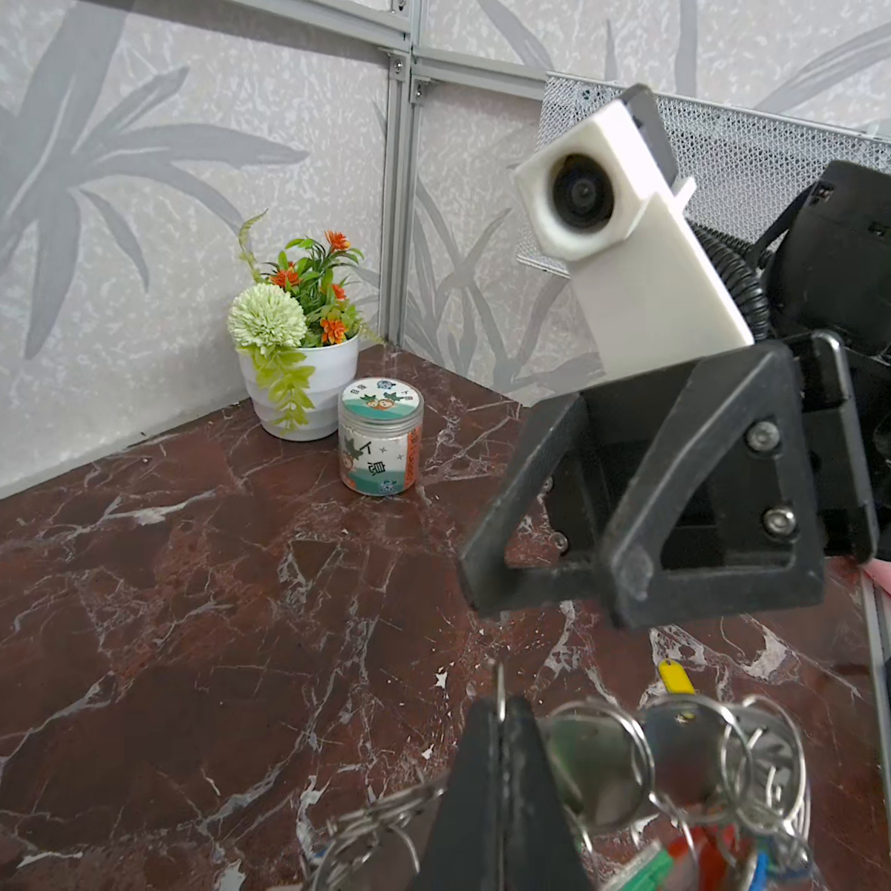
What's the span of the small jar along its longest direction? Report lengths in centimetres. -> 11.3 cm
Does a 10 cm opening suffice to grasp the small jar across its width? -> yes
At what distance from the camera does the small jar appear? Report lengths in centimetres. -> 49.2 cm
